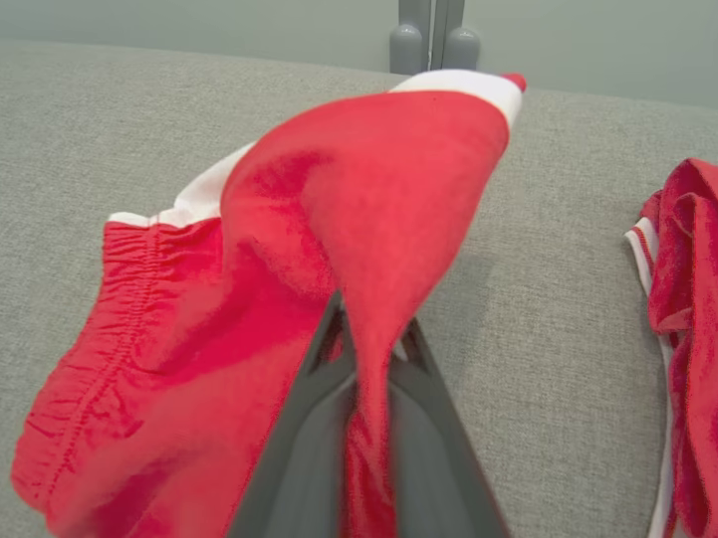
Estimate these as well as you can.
depth of the spot at pixel (508,221) = 245 millimeters
deeper object, the spot at pixel (615,473) vs the spot at pixel (30,53) = The spot at pixel (30,53)
distance camera to the spot at pixel (678,110) = 309 millimeters
the spot at pixel (49,75) distance from viewpoint = 348 millimeters
camera depth of the spot at pixel (667,413) = 188 millimeters
viewer distance to the spot at pixel (33,266) = 237 millimeters
